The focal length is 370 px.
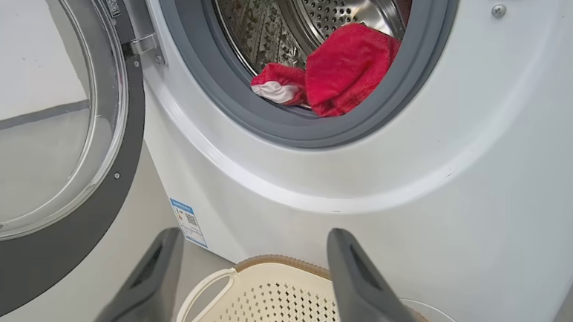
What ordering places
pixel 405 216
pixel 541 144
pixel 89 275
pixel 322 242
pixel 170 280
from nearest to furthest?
pixel 170 280 < pixel 541 144 < pixel 405 216 < pixel 322 242 < pixel 89 275

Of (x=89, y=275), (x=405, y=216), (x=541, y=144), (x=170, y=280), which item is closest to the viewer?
(x=170, y=280)

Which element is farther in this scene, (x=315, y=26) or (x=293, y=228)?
(x=315, y=26)

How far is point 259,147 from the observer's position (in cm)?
50.0

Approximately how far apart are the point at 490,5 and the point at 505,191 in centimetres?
14.4

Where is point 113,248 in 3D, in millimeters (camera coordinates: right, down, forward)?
(-417, 209, 812)

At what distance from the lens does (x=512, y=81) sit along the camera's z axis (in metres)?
0.29

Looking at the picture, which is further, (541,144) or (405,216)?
(405,216)

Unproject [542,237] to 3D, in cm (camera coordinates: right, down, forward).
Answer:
(21.4, 6.5, 32.1)

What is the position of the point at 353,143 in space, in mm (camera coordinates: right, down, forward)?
(71, -17, 411)

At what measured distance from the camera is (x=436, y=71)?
0.33m

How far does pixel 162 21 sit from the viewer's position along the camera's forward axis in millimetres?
489

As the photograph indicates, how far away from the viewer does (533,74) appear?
27.9cm

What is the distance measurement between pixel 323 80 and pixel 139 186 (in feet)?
2.49

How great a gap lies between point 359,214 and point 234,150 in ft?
0.68

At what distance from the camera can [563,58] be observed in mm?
259

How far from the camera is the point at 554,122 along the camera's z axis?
0.28 m

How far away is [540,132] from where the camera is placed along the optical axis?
0.29 meters

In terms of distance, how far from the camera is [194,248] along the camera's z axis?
77.0 cm

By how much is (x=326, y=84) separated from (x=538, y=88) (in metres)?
0.24

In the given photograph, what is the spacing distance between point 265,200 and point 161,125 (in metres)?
0.22

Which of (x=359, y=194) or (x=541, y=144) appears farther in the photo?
(x=359, y=194)

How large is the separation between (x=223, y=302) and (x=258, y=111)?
0.27 meters
